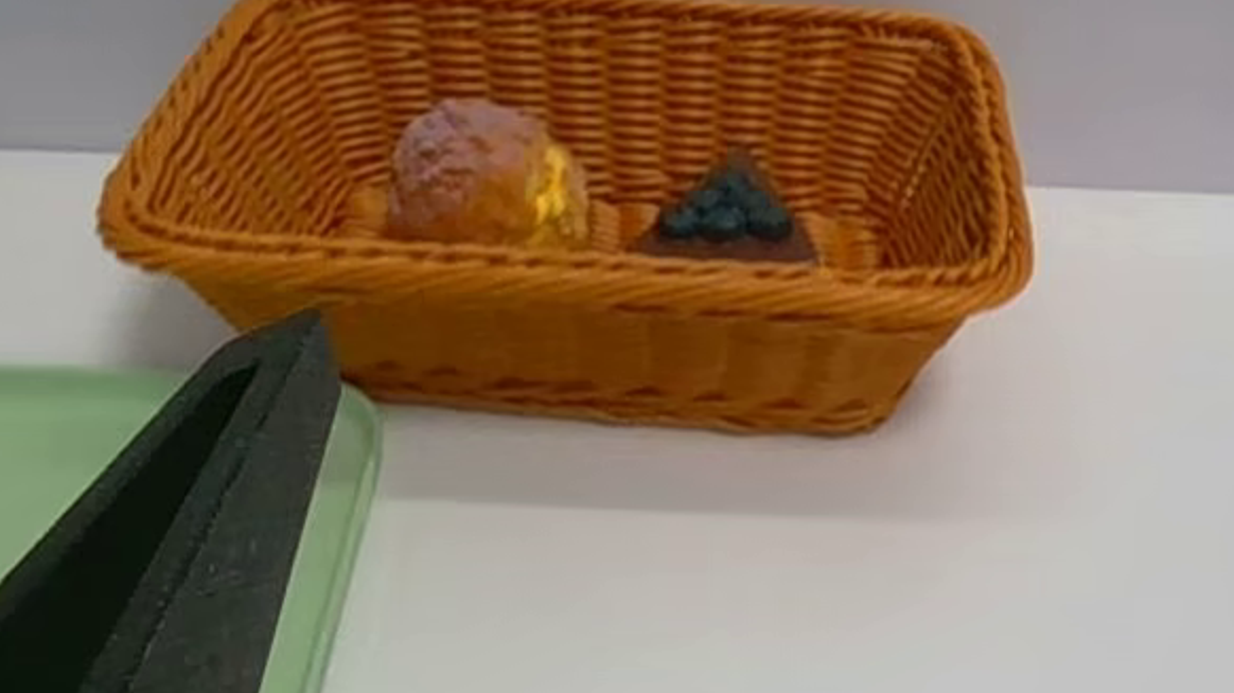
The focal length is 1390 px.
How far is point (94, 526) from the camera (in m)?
0.10
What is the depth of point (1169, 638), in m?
0.43
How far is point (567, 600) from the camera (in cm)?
42.9
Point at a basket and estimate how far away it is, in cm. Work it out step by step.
Position in the image: (601, 333)
Edges: (116, 169), (1029, 237)
Apparent size = sqrt((1029 - 116)^2 + (237 - 169)^2) = 916 px
Real size ≈ 29.0 cm
Depth = focal length * real size / apparent size = 1390 * 29.0 / 916 = 44.0 cm
